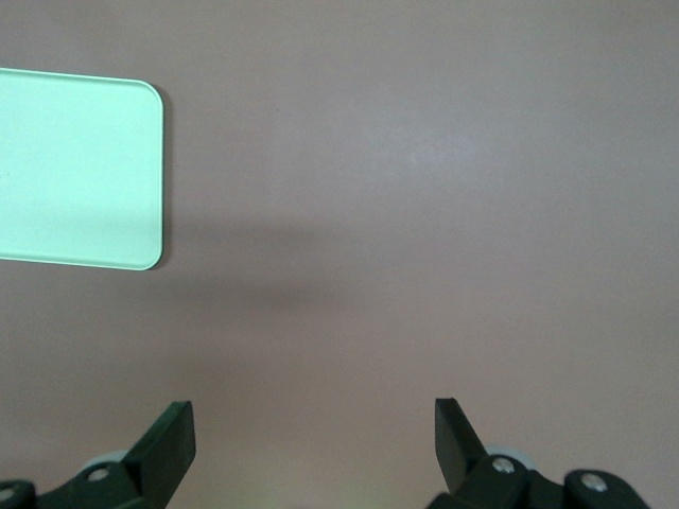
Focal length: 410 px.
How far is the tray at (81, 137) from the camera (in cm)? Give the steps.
True size ≈ 26.7 cm
Edge pixels: (80, 264), (81, 75)
Size in pixels = √((81 − 80)² + (264 − 75)²) = 189 px
Distance from the camera = focal length × true size / size in pixels = 410 × 26.7 / 189 = 57.9 cm
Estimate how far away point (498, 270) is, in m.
0.602
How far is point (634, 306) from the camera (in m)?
0.609
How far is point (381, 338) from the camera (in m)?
0.626
